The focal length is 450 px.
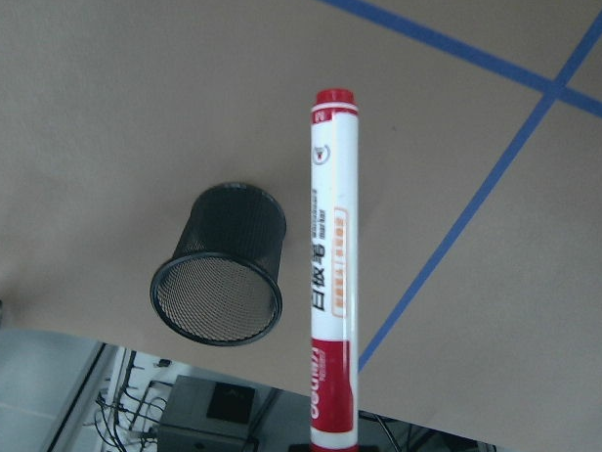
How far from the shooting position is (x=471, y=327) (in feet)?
1.531

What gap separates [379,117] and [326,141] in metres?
0.221

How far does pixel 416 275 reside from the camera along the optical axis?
1.414 feet

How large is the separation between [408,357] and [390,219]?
0.612ft

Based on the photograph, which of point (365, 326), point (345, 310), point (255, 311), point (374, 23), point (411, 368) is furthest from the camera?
point (411, 368)

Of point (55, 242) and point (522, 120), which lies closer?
point (522, 120)

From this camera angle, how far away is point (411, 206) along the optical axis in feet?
1.257

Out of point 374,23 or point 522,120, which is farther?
point 522,120

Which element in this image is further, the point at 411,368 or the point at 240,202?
the point at 411,368

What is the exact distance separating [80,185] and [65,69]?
3.86 inches

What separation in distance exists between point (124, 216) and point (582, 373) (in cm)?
50.6

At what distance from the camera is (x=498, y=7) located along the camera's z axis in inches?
11.45

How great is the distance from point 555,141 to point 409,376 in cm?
29.9

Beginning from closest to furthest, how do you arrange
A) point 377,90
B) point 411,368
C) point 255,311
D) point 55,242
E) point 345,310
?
point 345,310 < point 377,90 < point 255,311 < point 55,242 < point 411,368

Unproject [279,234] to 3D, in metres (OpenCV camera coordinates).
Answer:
(-0.017, 0.007, 0.372)

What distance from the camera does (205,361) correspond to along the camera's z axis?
51.6cm

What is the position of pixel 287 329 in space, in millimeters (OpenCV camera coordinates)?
(-14, 109, 479)

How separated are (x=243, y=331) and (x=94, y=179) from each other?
0.178 m

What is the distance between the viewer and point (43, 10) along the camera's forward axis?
0.993 feet

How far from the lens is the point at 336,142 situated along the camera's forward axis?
0.420 feet

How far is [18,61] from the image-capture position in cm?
32.3

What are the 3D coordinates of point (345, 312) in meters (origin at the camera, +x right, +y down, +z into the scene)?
(0.013, 0.024, 0.128)

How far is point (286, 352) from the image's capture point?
0.501 meters
